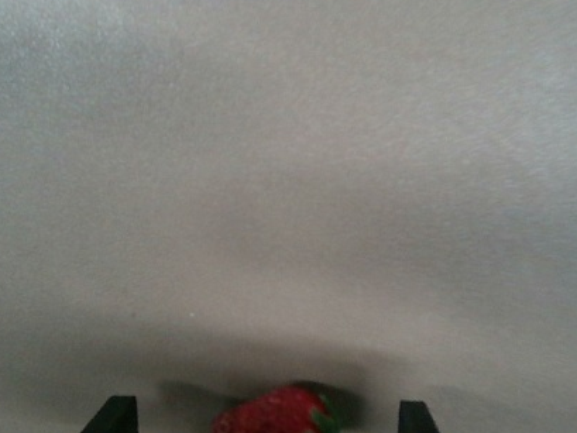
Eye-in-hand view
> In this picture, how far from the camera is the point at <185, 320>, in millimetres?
157 millimetres
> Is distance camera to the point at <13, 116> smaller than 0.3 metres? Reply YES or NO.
YES
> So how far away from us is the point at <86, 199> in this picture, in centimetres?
15.1 centimetres
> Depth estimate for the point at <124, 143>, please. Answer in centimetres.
14.9 centimetres
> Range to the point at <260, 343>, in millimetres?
158 millimetres
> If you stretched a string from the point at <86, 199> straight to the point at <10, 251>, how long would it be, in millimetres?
27 millimetres
